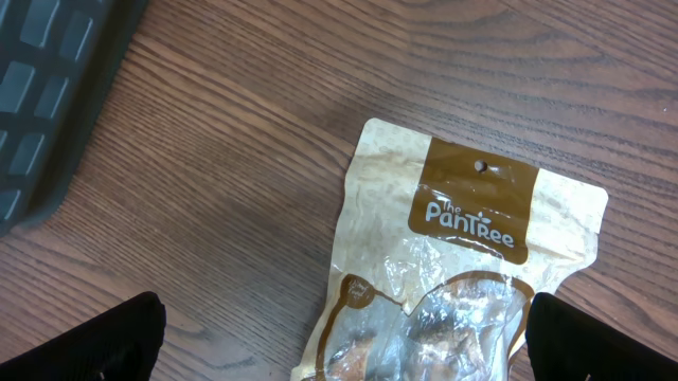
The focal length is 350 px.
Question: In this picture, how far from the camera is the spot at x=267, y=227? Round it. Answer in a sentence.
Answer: From the viewpoint of this photo, the spot at x=267, y=227 is 23 cm away.

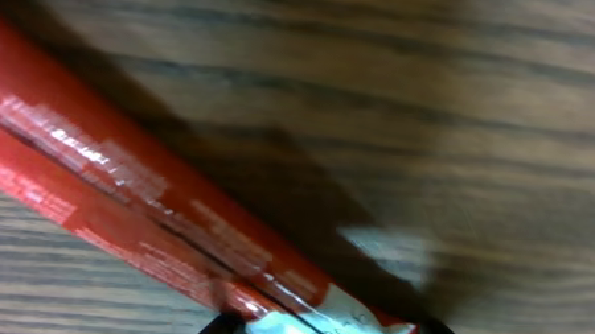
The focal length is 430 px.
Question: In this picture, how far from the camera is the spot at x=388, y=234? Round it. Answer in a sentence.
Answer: From the viewpoint of this photo, the spot at x=388, y=234 is 8 cm away.

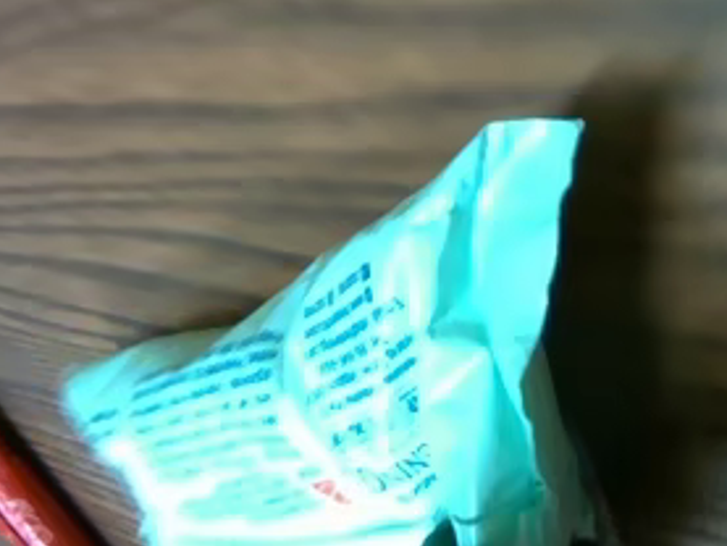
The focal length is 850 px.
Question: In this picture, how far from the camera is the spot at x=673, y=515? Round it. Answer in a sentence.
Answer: From the viewpoint of this photo, the spot at x=673, y=515 is 10 cm away.

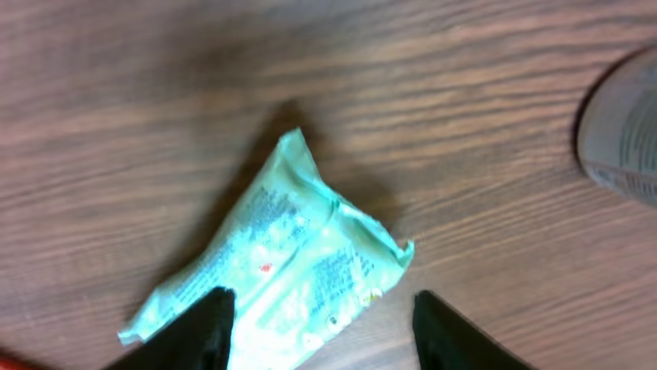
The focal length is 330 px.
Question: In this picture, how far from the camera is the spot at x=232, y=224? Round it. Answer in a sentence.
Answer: From the viewpoint of this photo, the spot at x=232, y=224 is 13 cm away.

